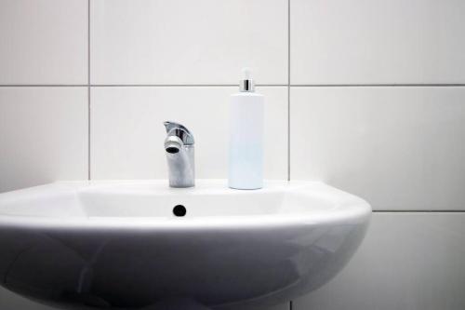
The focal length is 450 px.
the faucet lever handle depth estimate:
80.2 centimeters
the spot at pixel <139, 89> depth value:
91.3 centimeters
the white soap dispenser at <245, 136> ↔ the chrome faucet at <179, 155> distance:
12.4 centimeters
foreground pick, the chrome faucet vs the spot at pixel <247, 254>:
the spot at pixel <247, 254>
